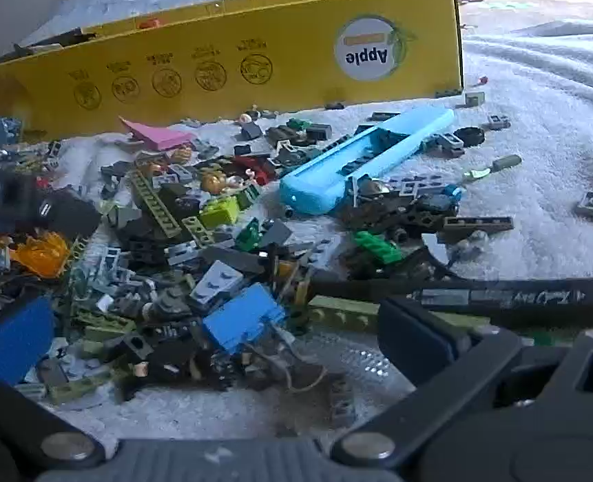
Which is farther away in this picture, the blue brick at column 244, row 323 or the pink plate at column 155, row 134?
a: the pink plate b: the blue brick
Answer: a
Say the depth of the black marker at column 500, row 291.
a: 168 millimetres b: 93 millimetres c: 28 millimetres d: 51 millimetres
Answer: a
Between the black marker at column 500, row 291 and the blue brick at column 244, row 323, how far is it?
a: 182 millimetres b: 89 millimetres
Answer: b
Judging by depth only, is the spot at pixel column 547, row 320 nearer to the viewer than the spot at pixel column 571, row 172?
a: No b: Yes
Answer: b
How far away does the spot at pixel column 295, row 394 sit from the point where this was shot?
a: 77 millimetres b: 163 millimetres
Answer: b
